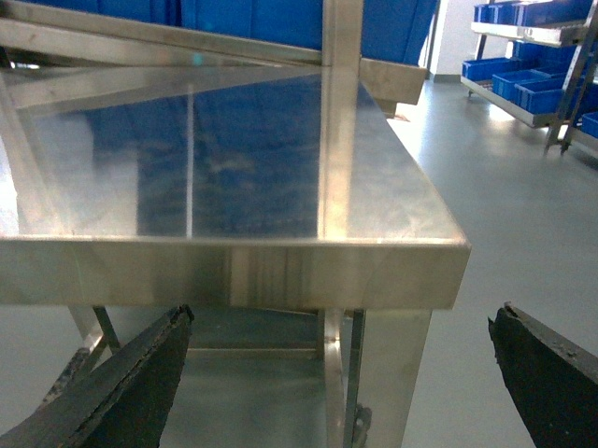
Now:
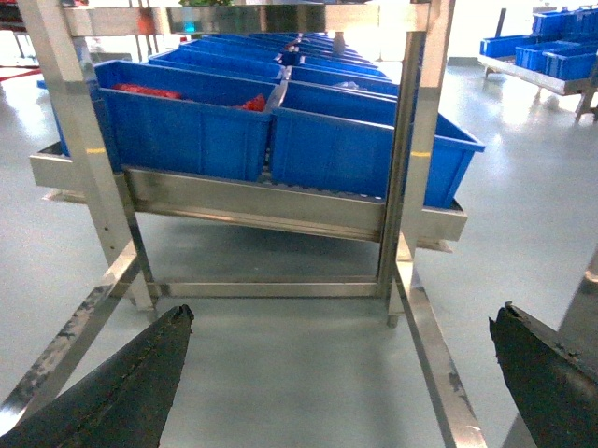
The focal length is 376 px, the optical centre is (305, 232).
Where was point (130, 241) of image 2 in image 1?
[96, 322]
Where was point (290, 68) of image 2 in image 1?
hidden
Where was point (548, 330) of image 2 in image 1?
on the gripper
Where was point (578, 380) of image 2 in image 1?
on the gripper
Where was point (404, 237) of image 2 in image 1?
[330, 322]
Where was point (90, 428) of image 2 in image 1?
on the gripper
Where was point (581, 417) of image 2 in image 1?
on the gripper
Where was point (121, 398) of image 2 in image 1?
on the gripper
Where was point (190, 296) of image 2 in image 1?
hidden
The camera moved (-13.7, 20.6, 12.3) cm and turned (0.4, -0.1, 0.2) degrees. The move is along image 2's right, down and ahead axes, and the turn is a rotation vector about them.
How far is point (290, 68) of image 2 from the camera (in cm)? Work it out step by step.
Match in image 1: hidden, so can't triangulate
Depth ≈ 138.3 cm
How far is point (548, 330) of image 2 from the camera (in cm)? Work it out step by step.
Match in image 1: it moves with the camera, so can't triangulate
Depth ≈ 8.2 cm
